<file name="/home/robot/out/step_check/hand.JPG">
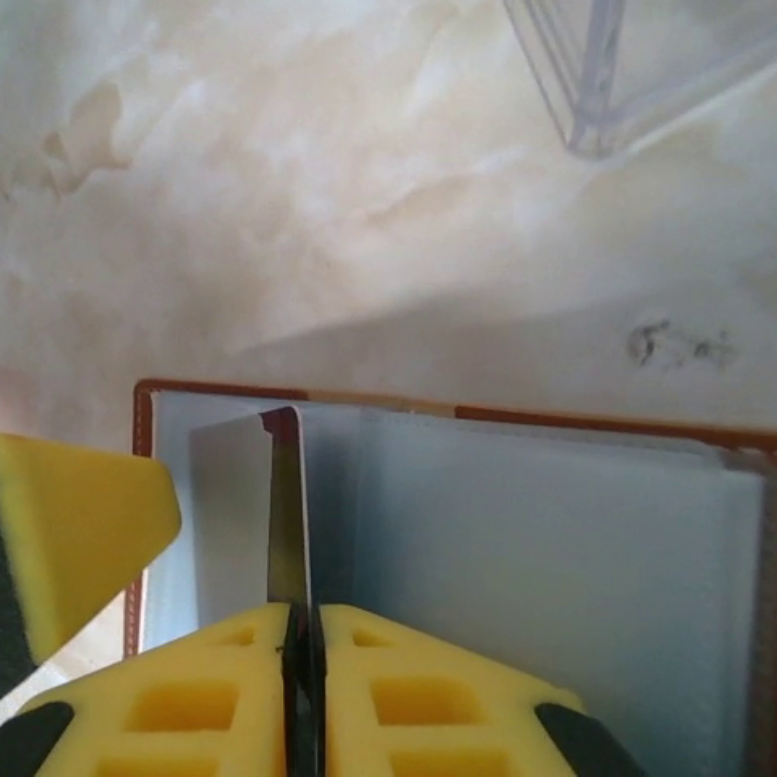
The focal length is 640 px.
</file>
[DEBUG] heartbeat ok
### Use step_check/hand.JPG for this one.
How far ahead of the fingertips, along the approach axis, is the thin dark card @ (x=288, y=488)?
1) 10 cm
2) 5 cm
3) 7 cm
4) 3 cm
4

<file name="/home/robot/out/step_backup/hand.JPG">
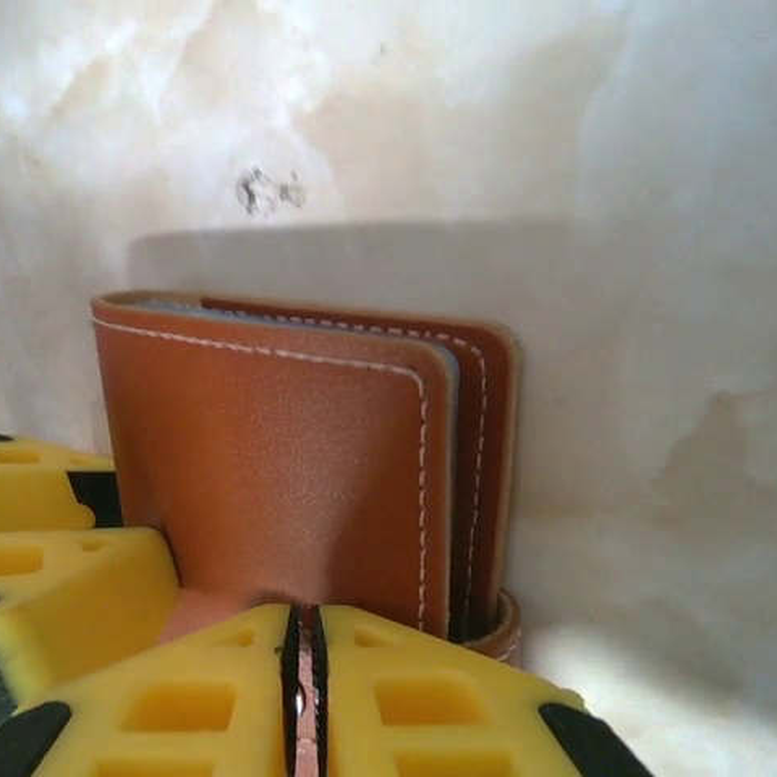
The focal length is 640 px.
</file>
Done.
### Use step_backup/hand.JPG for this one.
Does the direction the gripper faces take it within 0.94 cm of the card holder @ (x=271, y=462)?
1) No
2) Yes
1

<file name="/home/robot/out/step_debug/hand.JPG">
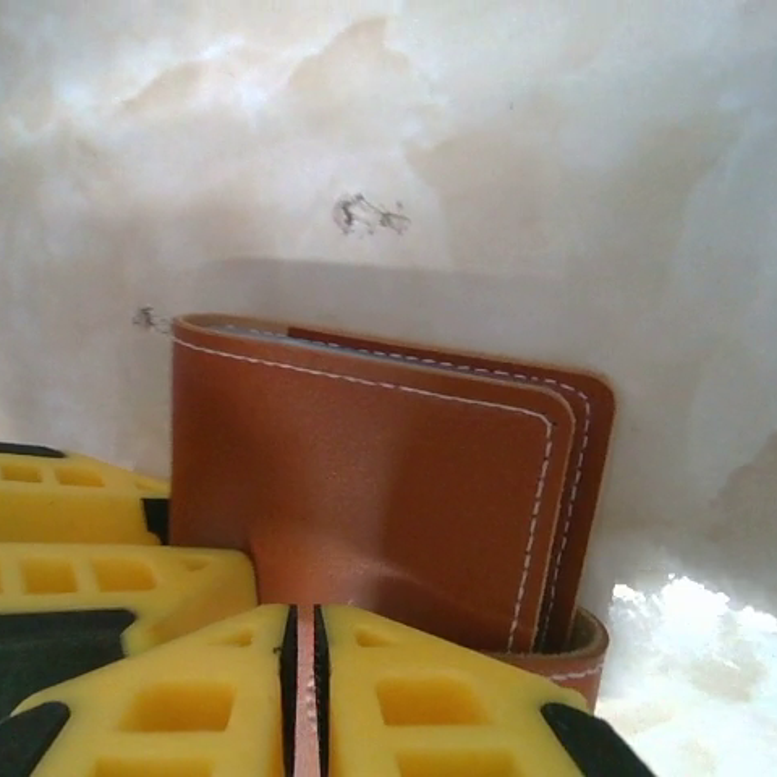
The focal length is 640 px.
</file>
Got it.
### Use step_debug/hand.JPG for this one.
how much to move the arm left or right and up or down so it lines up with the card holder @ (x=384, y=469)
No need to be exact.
right 1 cm; up 2 cm

